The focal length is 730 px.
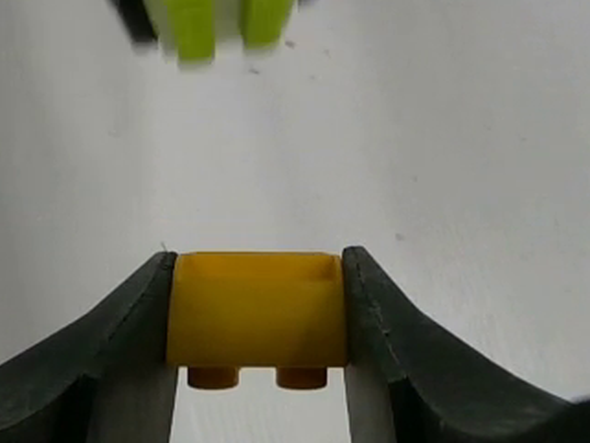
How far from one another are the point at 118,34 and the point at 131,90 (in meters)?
0.036

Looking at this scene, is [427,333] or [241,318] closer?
[427,333]

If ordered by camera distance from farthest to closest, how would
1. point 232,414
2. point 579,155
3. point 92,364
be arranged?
point 579,155
point 232,414
point 92,364

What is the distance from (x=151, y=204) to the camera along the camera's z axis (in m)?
0.408

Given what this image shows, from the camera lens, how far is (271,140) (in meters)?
0.416

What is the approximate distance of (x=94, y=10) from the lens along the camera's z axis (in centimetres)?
42.1

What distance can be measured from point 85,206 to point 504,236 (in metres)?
0.237

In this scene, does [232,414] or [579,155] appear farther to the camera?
[579,155]

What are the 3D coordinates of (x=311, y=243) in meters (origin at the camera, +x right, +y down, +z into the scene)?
(0.009, 0.012, 0.409)

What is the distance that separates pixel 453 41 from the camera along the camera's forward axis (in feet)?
1.404

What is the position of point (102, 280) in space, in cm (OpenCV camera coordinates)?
(-10.6, 3.2, 40.2)

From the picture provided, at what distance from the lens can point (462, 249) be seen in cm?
41.2

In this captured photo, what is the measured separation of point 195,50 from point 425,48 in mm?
298

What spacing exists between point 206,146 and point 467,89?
0.513 ft

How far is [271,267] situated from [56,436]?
70 mm

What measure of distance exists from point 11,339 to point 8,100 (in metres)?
0.135

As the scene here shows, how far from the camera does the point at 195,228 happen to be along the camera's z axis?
1.337 ft

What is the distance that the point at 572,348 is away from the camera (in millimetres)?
408

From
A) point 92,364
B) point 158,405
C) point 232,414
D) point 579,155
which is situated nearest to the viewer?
point 92,364

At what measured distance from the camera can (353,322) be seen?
0.384 ft

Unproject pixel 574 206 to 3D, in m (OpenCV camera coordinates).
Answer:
(0.160, -0.009, 0.418)

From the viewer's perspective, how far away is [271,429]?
15.56 inches
